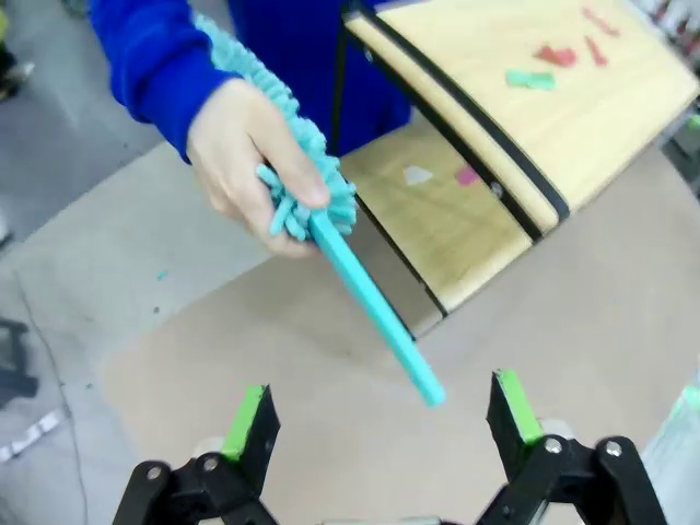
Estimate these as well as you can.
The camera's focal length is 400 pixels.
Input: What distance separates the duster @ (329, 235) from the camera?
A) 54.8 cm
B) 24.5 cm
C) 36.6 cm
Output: B
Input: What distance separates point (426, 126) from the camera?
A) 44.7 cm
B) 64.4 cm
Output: A
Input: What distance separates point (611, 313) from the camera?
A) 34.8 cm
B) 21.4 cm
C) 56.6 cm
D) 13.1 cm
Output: C
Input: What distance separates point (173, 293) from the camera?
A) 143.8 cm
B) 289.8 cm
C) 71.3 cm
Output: A
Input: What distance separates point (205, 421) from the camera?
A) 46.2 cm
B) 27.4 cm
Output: A
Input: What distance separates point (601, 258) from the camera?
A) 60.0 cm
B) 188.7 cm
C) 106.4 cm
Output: A
